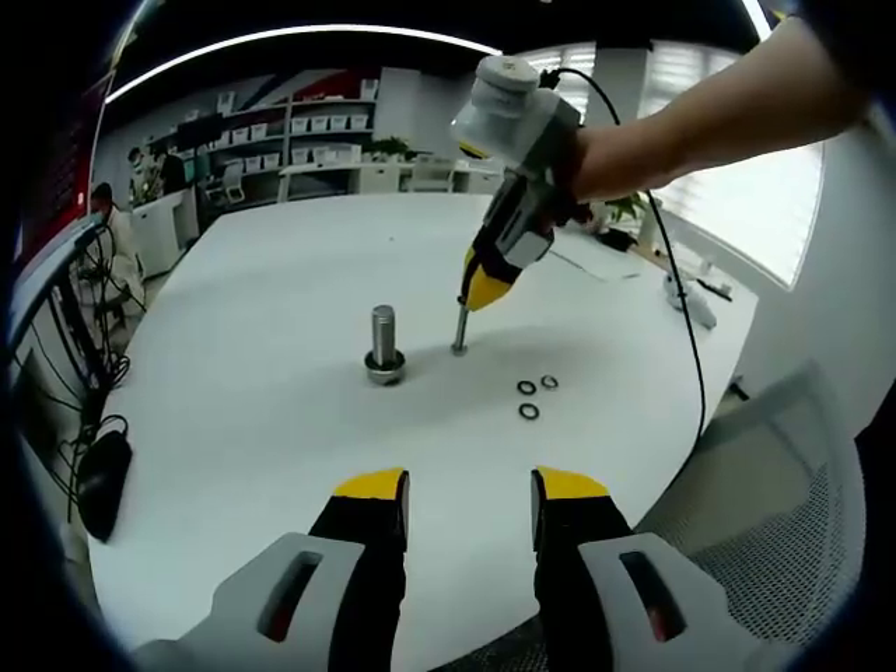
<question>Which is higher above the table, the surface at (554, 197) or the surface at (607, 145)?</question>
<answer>The surface at (607, 145)</answer>
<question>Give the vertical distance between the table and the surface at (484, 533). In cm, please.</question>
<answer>0.0 cm</answer>
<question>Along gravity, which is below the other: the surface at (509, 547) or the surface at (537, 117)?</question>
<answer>The surface at (509, 547)</answer>
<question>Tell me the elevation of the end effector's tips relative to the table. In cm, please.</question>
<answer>7.6 cm</answer>
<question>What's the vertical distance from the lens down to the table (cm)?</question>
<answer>19.0 cm</answer>
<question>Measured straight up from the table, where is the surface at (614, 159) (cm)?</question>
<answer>20.9 cm</answer>
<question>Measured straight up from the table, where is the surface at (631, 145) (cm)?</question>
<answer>22.4 cm</answer>
